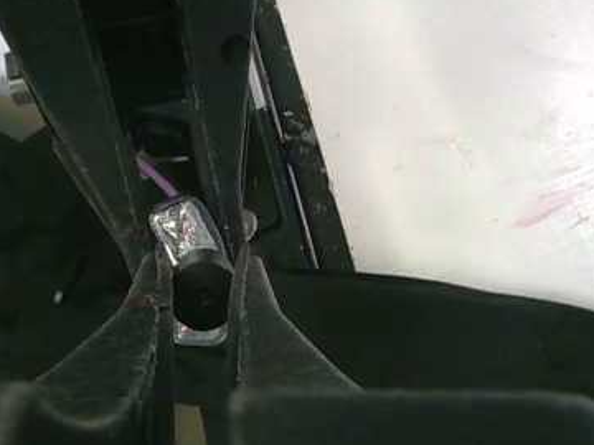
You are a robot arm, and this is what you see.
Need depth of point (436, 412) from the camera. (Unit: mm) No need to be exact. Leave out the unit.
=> 35
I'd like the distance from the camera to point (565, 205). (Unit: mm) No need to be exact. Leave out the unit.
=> 445
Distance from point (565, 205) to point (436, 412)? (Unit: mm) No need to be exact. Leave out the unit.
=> 445
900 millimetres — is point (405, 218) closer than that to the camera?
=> Yes.
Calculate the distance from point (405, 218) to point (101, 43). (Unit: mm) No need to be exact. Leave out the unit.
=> 349
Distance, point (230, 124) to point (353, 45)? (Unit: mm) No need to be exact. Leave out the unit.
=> 401
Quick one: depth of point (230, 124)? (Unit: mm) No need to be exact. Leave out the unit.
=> 170
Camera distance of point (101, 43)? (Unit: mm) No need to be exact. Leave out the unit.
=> 173
